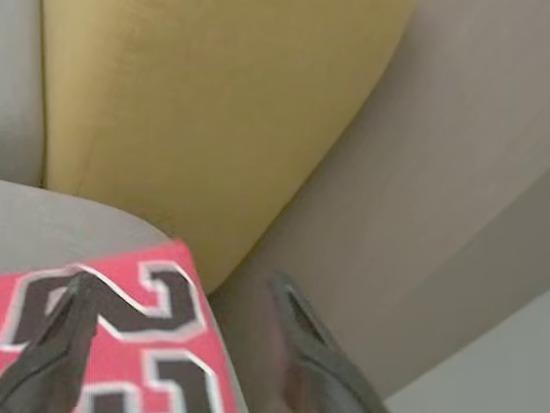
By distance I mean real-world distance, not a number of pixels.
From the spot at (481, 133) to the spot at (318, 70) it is 16.3 cm.
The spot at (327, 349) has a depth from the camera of 8.3 cm.
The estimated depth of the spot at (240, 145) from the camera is 48.9 cm.
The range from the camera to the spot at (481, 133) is 45.9 cm.
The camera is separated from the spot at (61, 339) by 7.8 cm.
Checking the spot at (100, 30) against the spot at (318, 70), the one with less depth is the spot at (100, 30).
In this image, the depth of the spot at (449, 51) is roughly 49.6 cm.
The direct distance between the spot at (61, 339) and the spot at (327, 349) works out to 5.2 cm.
